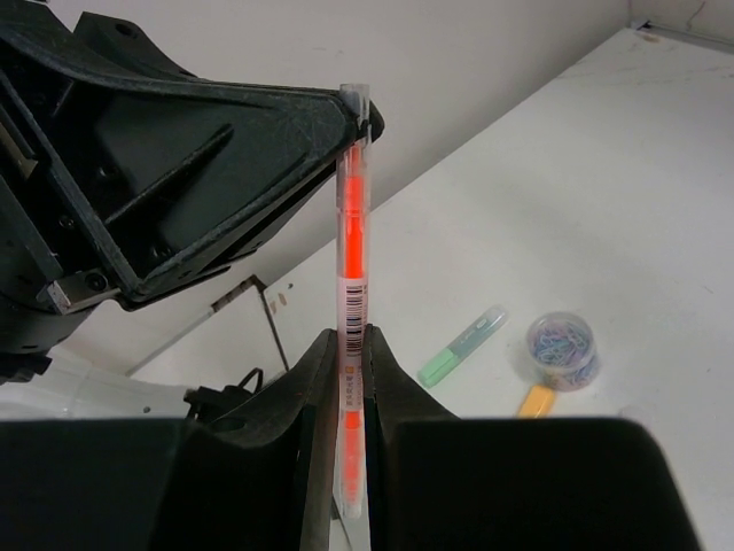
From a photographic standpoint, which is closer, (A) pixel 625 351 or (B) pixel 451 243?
(A) pixel 625 351

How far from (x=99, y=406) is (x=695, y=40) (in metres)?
0.845

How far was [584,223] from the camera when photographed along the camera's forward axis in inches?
20.65

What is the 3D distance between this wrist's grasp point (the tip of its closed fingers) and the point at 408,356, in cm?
39.6

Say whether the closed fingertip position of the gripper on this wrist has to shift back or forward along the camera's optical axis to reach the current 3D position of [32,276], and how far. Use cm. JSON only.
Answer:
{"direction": "forward", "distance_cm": 1.9}

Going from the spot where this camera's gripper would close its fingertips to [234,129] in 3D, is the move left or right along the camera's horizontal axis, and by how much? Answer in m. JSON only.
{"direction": "left", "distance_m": 0.032}

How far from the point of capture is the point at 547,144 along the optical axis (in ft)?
2.046

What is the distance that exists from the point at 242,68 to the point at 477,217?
358 mm

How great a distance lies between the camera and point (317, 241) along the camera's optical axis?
766 millimetres

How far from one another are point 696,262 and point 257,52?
548mm

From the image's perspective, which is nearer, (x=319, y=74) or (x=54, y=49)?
(x=54, y=49)

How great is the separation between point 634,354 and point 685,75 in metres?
0.403

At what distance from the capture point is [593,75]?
65.9cm

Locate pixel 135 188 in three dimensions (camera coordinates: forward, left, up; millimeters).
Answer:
(142, 74, 28)

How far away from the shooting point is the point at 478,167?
0.662 m

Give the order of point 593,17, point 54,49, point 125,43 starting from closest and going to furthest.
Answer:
point 54,49 → point 125,43 → point 593,17

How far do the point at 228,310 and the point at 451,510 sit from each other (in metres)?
0.751

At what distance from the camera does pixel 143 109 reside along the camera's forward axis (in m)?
0.135

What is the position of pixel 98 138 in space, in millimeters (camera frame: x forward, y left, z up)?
(142, 86, 44)

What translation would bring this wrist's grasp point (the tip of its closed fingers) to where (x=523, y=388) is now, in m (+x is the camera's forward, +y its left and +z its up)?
(0.301, -0.159, -0.090)

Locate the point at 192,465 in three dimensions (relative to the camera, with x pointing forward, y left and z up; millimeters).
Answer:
(33, 13, -14)

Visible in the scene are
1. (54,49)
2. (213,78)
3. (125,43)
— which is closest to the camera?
(54,49)

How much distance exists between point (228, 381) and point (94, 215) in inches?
21.89

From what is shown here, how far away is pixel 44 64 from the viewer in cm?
12.9

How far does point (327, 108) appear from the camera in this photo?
4.56 inches

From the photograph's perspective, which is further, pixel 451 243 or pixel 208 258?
pixel 451 243

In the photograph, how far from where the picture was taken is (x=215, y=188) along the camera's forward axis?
132 millimetres
